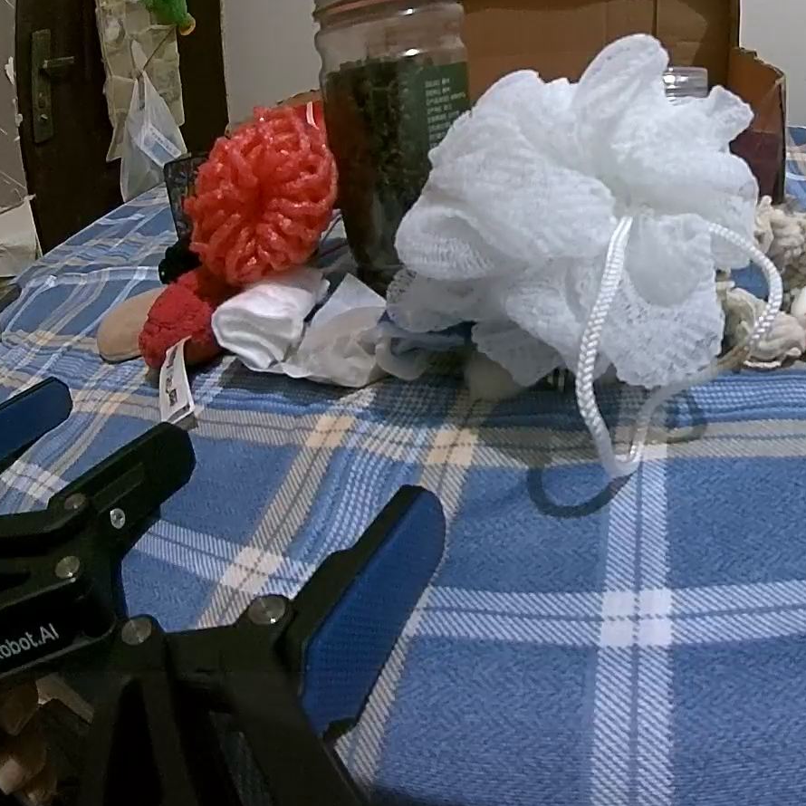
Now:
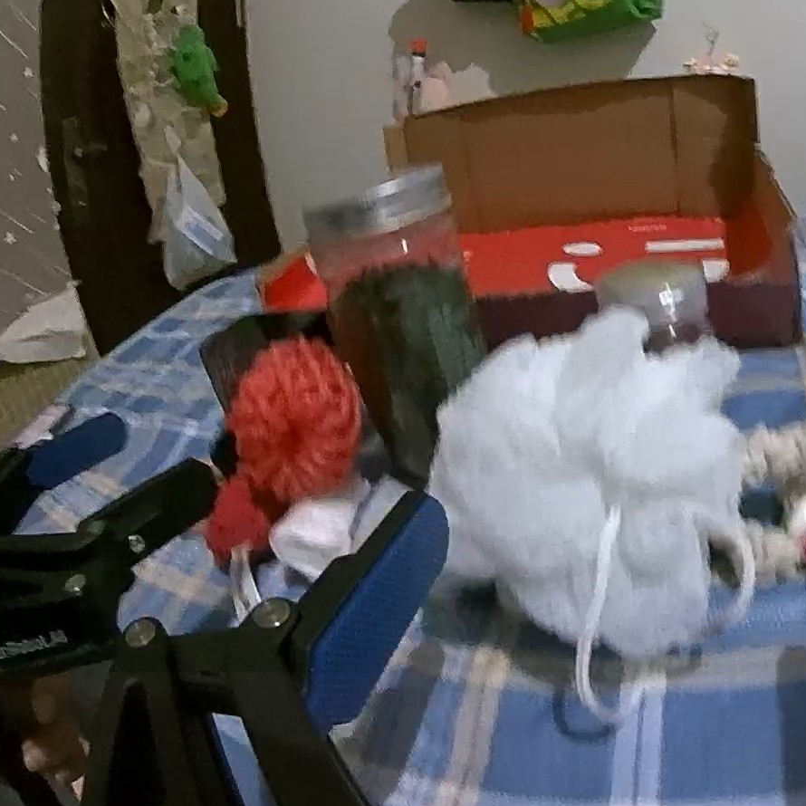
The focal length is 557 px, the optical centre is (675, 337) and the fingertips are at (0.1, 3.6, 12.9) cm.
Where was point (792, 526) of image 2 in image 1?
[796, 311]
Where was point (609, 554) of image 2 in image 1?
[618, 258]
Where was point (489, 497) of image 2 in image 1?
[493, 178]
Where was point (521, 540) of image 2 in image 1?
[525, 222]
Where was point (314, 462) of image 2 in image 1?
[278, 227]
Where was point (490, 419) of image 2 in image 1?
[503, 107]
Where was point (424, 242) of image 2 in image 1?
[429, 17]
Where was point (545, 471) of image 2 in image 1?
[559, 153]
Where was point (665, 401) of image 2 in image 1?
[682, 122]
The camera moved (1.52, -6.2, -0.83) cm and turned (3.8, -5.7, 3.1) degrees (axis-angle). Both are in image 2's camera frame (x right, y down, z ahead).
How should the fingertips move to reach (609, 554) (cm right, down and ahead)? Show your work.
Same point in image 1: (618, 258)
Lens distortion: small
Without the rotation = (618, 258) rotated by (-3.8, 5.7, -3.1) degrees = (671, 297)
Disparity in y = 297 − 554 = -257 px
Pixels from centre = 297 − 337 = -40 px
Depth = (focal length × move down − pixels from centre × move ahead) / disparity = (557 × (-6.2) − (-40) × (-0.83)) / (-257) = (-3453.4 − 33.2) / (-257) = -3486.6 / (-257) = 13.6 cm
Right of the camera ≈ -1.7 cm
Down from the camera ≈ 5.6 cm
Offset = (right, down, depth) − fingertips = (-1.7, 5.6, 13.6) − (0.1, 3.6, 12.9) = (-1.8, 2.0, 0.7) cm
Between the fingers? no
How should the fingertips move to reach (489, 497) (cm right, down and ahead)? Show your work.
Same point in image 1: (493, 178)
Lens distortion: significant, but it mostly cancels in the depth
Without the rotation = (493, 178) rotated by (-3.8, 5.7, -3.1) degrees = (548, 229)
Disparity in y = 229 − 497 = -268 px
Pixels from centre = 229 − 337 = -108 px
Depth = (focal length × move down − pixels from centre × move ahead) / disparity = (557 × (-6.2) − (-108) × (-0.83)) / (-268) = (-3453.4 − 89.64) / (-268) = -3543.04 / (-268) = 13.2 cm
Right of the camera ≈ -4.7 cm
Down from the camera ≈ 4.1 cm
Offset = (right, down, depth) − fingertips = (-4.7, 4.1, 13.2) − (0.1, 3.6, 12.9) = (-4.8, 0.5, 0.3) cm
Between the fingers? maybe
